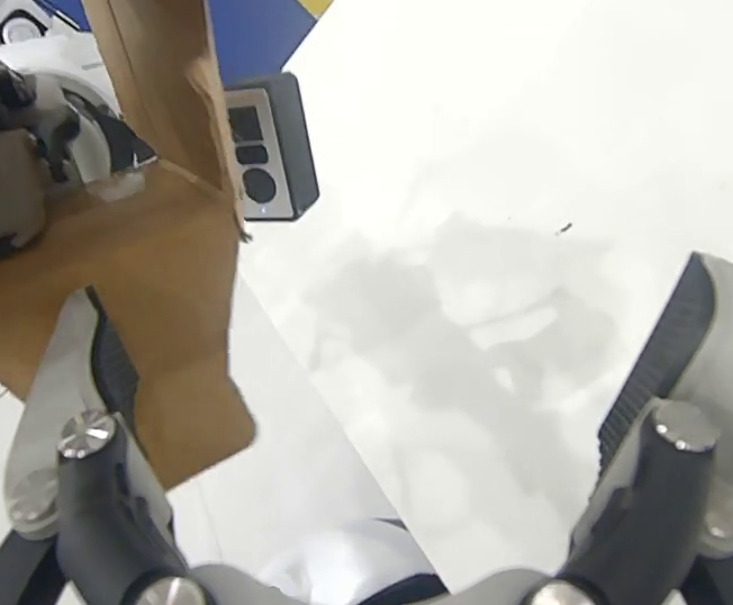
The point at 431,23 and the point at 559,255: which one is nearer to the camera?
point at 559,255

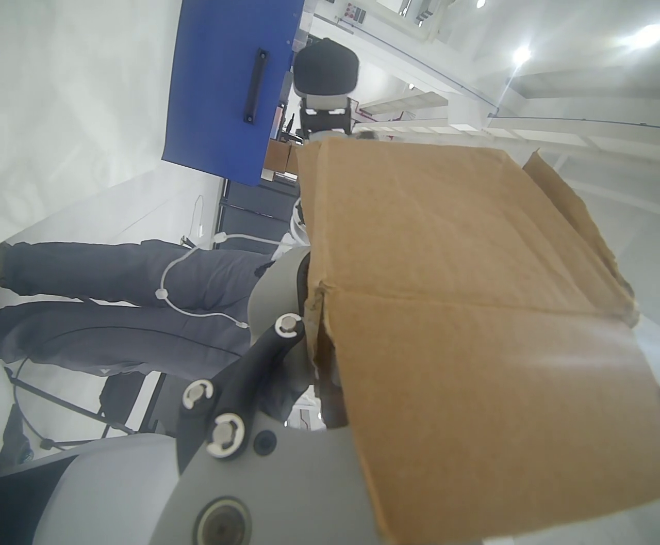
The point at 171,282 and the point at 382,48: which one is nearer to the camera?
point at 171,282

